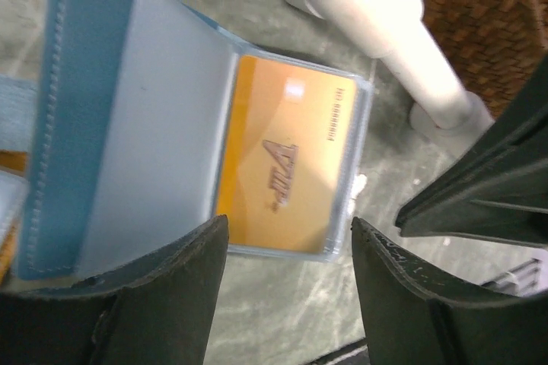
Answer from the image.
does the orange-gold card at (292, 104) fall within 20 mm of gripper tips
no
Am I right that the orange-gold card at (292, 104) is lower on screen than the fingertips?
no
